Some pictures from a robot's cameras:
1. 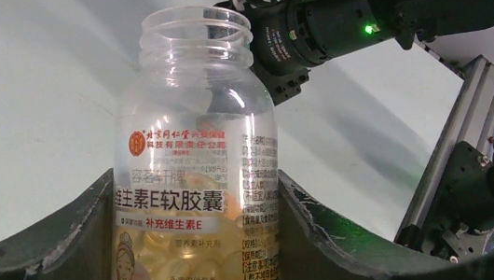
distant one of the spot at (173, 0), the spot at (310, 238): The spot at (173, 0).
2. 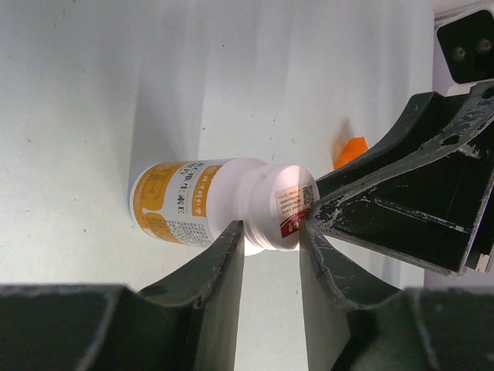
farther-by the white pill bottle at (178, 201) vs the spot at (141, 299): 0.13 meters.
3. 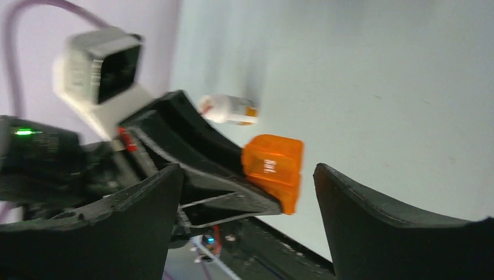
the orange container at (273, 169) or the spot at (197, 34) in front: The orange container at (273, 169).
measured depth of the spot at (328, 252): 0.37 meters.
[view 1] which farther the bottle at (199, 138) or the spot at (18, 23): The spot at (18, 23).
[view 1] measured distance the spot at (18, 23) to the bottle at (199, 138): 0.41 meters.
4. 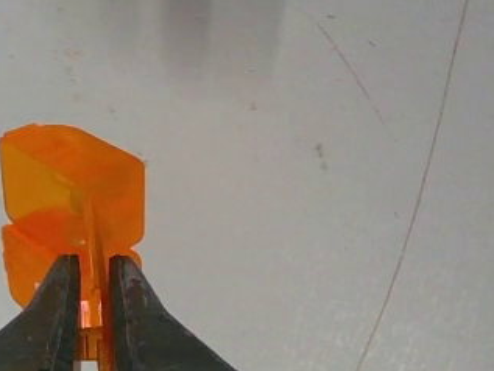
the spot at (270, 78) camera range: 0.21 meters.
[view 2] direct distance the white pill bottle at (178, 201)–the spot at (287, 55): 0.21 meters.
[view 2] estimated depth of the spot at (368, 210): 0.15 meters.
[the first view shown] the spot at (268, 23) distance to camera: 0.32 meters.
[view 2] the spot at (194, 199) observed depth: 0.16 meters.
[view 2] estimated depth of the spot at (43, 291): 0.04 meters.
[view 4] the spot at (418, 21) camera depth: 0.19 meters.
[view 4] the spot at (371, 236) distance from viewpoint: 0.22 meters.
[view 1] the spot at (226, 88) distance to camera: 0.11 meters.
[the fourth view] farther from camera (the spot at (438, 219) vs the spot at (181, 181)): The spot at (181, 181).
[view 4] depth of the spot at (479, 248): 0.20 meters.
